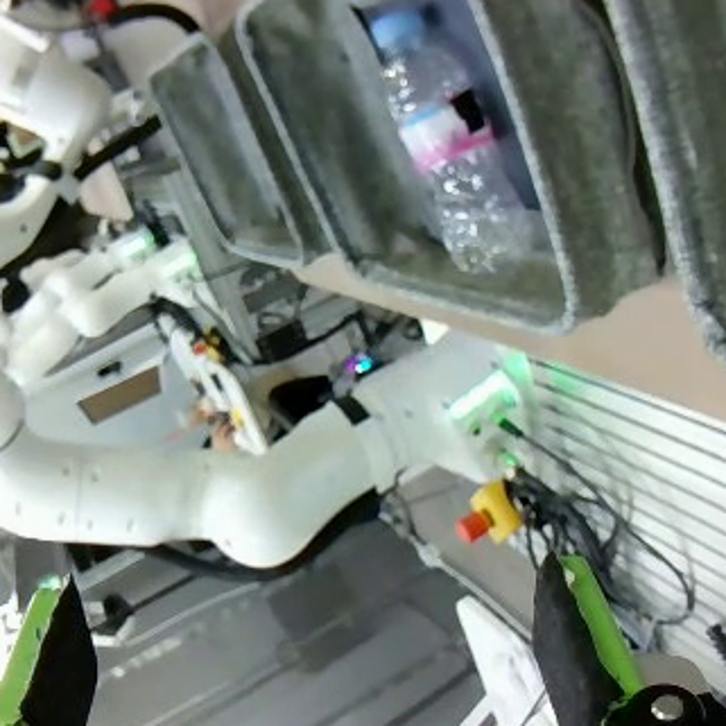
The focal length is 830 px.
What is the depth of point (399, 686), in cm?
386.9
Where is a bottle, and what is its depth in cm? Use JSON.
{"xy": [478, 209], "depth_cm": 48.0}
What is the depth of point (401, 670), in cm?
394.9
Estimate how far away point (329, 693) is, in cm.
395.8
